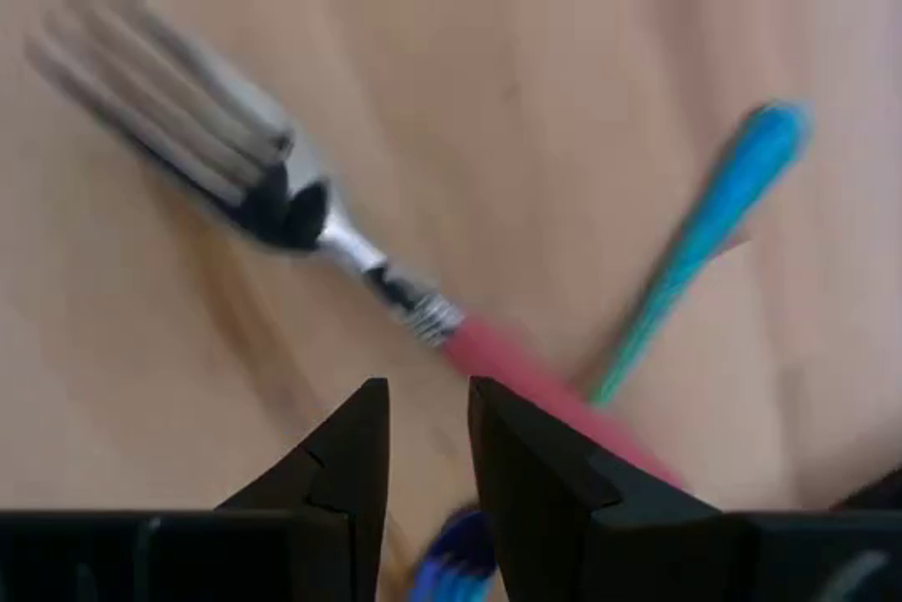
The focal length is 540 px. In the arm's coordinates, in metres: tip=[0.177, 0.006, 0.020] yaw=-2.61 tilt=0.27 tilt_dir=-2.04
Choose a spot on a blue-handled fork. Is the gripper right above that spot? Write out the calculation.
Blue-handled fork: at (697, 224)
Where the gripper would land: (395, 348)
Offset right in the image ≈ 0.090 m
Offset up in the image ≈ 0.031 m
Image right, in the arm's axes = (cos(yaw), sin(yaw)) = (cos(-2.61), sin(-2.61)) = (-0.862, -0.507)
Image up, in the arm's axes = (-sin(yaw), cos(yaw)) = (0.507, -0.862)
Move = offset right × image right + offset up × image up = 0.090 × (-0.862, -0.507) + 0.031 × (0.507, -0.862) = (-0.062, -0.072) m
Goal = tip + move = (0.177, 0.006) + (-0.062, -0.072) = (0.115, -0.066) m
Distance to move = √((-0.062)² + (-0.072)²) = 0.095 m
Lined up (within 0.02 m)? 0.095 ≥ 0.02, so no
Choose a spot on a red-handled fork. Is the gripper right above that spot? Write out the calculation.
Red-handled fork: at (354, 253)
Where the gripper would land: (395, 348)
Offset right in the image ≈ -0.012 m
Offset up in the image ≈ 0.025 m
Image right, in the arm's axes = (cos(yaw), sin(yaw)) = (cos(-2.61), sin(-2.61)) = (-0.862, -0.507)
Image up, in the arm's axes = (-sin(yaw), cos(yaw)) = (0.507, -0.862)
Move = offset right × image right + offset up × image up = -0.012 × (-0.862, -0.507) + 0.025 × (0.507, -0.862) = (0.023, -0.015) m
Goal = tip + move = (0.177, 0.006) + (0.023, -0.015) = (0.200, -0.009) m
Distance to move = √(0.023² + (-0.015)²) = 0.027 m
Lined up (within 0.02 m)? 0.027 ≥ 0.02, so no
